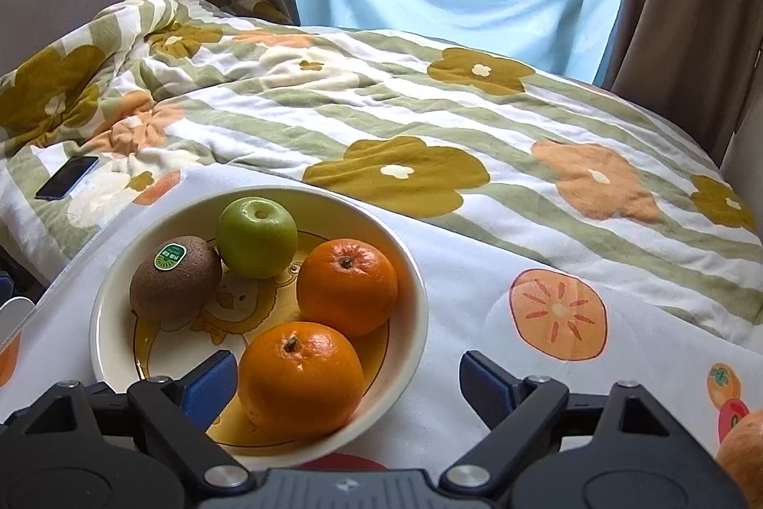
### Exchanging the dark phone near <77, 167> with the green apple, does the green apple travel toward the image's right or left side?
Left

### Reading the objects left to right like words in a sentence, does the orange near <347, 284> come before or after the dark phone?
After

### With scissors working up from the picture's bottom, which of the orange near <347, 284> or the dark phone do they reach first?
The orange

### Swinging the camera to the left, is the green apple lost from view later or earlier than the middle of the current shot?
Later

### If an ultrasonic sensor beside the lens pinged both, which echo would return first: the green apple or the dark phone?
The green apple

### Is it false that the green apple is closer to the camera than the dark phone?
No

